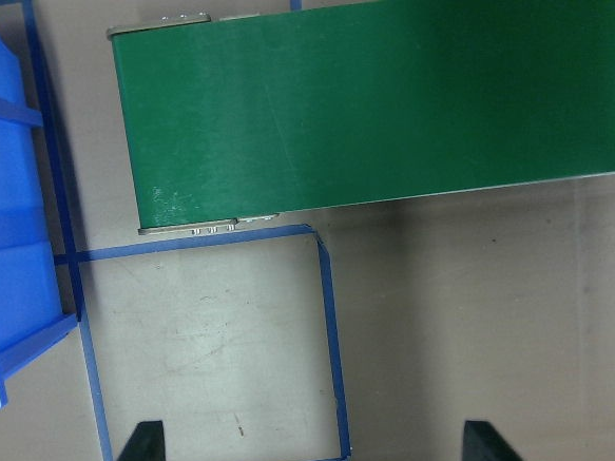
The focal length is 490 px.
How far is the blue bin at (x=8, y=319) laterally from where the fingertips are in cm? 22.5 cm left
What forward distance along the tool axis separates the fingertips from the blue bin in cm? 21.7 cm
